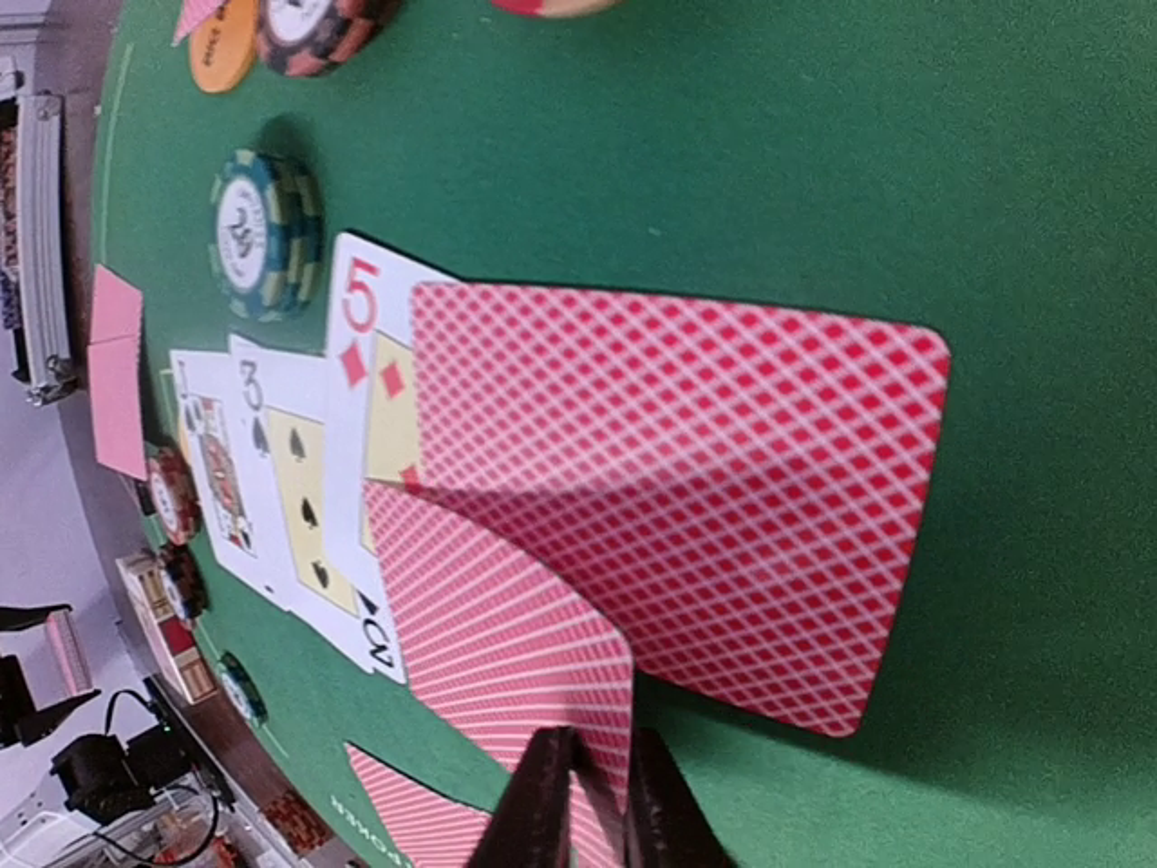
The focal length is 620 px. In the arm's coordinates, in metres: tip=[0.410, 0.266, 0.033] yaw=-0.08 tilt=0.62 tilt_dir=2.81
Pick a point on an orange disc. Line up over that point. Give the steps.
Orange disc: pixel (223, 46)
Going straight down, the gripper lands at: (597, 757)
Error right in the image ≈ -0.119 m
Error up in the image ≈ 0.147 m
Image right, in the arm's axes = (cos(yaw), sin(yaw)) = (cos(-0.08), sin(-0.08)) = (0.997, -0.080)
Image up, in the arm's axes = (-sin(yaw), cos(yaw)) = (0.080, 0.997)
Move = error right × image right + error up × image up = -0.119 × (0.997, -0.080) + 0.147 × (0.080, 0.997) = (-0.107, 0.156) m
New position = tip + move = (0.410, 0.266) + (-0.107, 0.156) = (0.303, 0.422) m
Distance to move = √((-0.107)² + 0.156²) = 0.189 m
Lined up before moving (within 0.02 m)? 0.189 ≥ 0.02, so no
